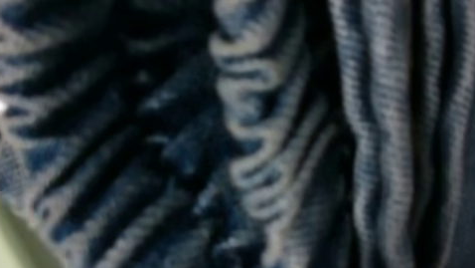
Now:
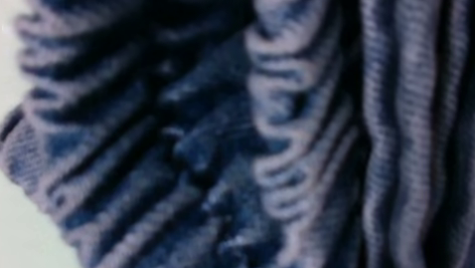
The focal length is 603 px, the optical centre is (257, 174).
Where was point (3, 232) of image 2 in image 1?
out of view
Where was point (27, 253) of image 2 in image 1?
out of view
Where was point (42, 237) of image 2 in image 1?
out of view
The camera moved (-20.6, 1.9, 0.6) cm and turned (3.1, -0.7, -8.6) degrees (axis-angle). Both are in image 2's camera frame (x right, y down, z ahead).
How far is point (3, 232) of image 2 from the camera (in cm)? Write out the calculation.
Same point in image 1: out of view, so can't triangulate
Estimated depth ≈ 21.6 cm
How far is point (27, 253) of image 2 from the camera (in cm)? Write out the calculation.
Same point in image 1: out of view, so can't triangulate
Estimated depth ≈ 21.8 cm
